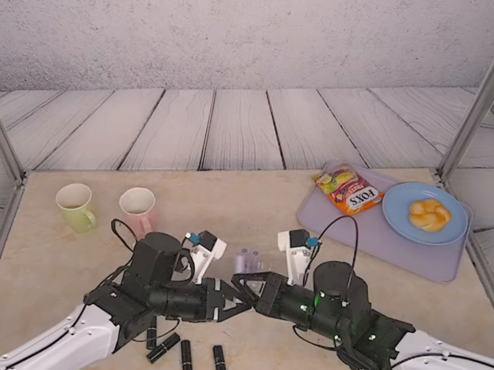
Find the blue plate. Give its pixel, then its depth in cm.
(426, 214), 108.3 cm
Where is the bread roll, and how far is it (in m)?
(429, 215), 1.089 m
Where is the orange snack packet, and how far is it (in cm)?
(346, 189), 114.8 cm
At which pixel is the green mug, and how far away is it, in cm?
(71, 199), 106.9 cm
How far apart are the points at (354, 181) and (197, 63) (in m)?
0.495
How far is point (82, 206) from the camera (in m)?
1.037
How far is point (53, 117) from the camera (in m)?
1.137
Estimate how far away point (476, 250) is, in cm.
112.1
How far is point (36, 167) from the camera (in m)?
1.274
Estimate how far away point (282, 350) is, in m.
0.910
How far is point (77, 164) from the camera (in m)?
1.256
